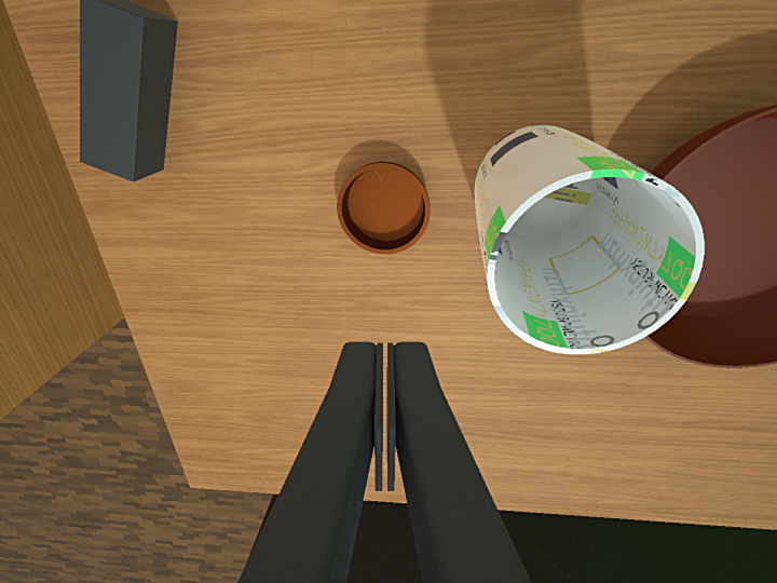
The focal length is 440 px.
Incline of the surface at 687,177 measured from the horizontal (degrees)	0 deg
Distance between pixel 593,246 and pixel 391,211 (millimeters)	116 millimeters
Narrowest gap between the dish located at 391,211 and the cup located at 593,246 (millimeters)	26 millimeters
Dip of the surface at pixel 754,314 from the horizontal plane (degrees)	64 deg
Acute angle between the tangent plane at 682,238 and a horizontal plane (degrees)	90 deg
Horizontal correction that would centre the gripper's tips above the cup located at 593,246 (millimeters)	68 millimeters
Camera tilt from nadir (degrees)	29 deg
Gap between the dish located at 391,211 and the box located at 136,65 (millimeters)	111 millimeters
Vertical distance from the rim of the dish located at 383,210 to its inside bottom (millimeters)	11 millimeters
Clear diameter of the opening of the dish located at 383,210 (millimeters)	50 millimeters
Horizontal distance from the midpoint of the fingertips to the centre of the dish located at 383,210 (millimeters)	20 millimeters
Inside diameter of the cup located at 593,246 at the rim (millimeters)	68 millimeters
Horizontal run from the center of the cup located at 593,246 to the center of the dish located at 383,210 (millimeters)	89 millimeters
